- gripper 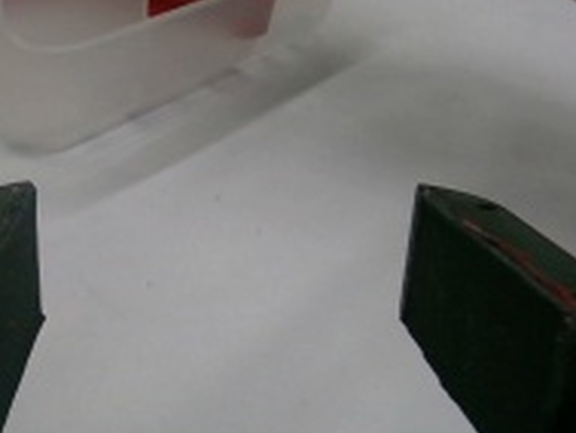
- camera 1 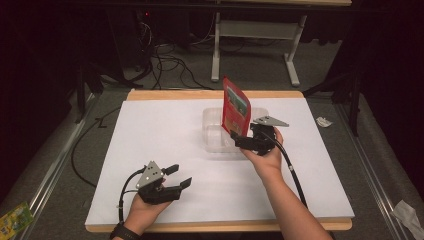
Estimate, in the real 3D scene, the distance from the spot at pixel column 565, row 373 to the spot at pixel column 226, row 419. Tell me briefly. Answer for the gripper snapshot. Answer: The distance is about 5.1 inches.
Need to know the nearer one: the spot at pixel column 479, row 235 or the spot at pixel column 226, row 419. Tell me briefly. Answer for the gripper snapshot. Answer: That's the spot at pixel column 479, row 235.
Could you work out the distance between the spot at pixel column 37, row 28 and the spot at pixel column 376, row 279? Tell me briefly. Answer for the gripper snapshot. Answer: It's about 7.4 inches.
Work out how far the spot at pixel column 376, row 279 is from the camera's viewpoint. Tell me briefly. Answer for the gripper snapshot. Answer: It's about 9.9 inches away.
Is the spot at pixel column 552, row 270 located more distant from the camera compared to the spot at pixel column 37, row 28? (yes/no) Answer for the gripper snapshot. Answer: no
